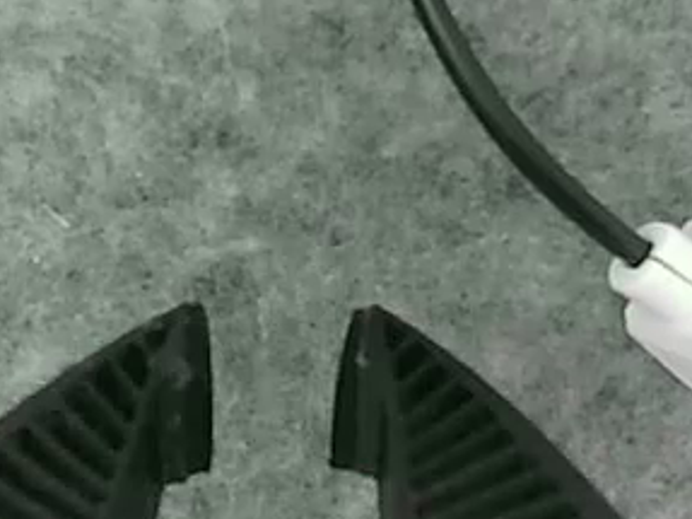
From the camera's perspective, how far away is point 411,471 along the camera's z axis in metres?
0.108

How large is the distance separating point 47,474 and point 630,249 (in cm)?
7.1

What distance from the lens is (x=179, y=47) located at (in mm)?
136

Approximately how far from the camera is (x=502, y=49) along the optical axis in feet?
0.466

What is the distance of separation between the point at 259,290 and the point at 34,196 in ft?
0.102

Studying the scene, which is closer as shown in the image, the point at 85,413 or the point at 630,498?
the point at 85,413

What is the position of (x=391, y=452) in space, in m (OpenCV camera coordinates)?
(0.004, 0.019, 0.110)

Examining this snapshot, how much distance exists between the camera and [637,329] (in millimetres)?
143

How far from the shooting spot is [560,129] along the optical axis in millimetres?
144

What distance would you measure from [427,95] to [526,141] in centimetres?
1.6

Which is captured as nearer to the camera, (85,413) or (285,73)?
(85,413)

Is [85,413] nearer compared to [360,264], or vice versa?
[85,413]

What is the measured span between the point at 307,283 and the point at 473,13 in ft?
0.136

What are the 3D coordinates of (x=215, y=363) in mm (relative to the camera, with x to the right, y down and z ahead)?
(-17, 13, 142)

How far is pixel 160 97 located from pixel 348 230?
30 mm

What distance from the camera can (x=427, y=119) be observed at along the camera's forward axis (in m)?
0.142

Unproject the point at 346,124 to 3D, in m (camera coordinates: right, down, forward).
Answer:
(0.000, -0.018, 0.140)

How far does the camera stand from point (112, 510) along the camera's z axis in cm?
9.5

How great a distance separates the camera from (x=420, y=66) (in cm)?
14.1

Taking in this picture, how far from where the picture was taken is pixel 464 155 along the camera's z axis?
143 millimetres

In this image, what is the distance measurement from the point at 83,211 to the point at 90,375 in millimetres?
32
